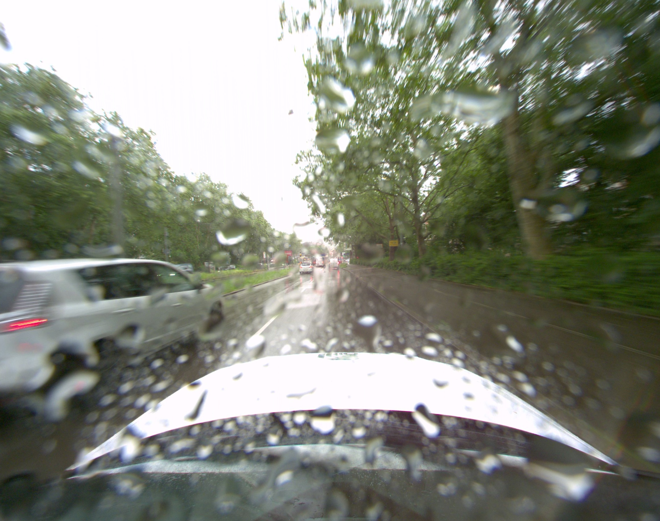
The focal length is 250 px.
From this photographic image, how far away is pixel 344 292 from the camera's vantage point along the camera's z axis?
185ft

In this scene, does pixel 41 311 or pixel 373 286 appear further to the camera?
pixel 373 286

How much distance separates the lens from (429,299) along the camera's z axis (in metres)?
8.17

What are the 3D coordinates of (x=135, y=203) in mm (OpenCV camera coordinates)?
(-23512, -6501, 29167)

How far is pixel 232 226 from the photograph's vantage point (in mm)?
53366

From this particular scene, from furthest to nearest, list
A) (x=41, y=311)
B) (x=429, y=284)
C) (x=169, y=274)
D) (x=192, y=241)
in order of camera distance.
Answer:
(x=192, y=241) → (x=429, y=284) → (x=169, y=274) → (x=41, y=311)

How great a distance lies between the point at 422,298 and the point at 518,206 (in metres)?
4.51

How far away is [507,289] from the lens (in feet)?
29.4

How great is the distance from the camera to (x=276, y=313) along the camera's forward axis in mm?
7251

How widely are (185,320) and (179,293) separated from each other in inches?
19.2

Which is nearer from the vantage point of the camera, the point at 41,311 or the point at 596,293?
the point at 41,311

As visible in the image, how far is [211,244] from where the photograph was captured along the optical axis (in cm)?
6431

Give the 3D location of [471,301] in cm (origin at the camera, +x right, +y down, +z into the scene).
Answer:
(420, 127, 757)

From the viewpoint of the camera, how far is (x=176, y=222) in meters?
53.9

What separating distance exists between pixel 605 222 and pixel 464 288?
18.4 feet

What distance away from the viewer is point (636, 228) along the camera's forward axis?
8712 millimetres

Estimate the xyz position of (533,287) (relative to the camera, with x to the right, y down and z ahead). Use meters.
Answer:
(6.45, 0.91, 8.02)

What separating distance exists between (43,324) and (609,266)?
9.57 m

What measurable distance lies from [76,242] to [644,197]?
43.7 m

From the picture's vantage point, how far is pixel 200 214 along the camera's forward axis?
160 ft

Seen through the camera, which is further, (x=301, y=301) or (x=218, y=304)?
(x=301, y=301)

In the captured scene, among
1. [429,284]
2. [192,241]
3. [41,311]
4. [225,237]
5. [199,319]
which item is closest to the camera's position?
[41,311]

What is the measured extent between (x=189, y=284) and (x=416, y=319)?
16.8 ft
